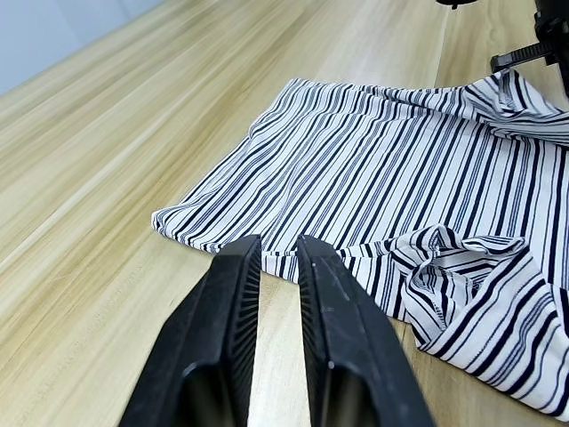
camera distance: pixel [516, 143] less than pixel [95, 123]?

yes

depth of pixel [403, 253]
Use cm. Round it. Digits only.

18

Does pixel [292, 264] lie farther from the camera than pixel [201, 19]?

no

Is pixel [379, 205] less than 10 centimetres out from the lens?

no

please estimate depth for pixel [122, 360]
Use cm. Round it. Digits only.

20

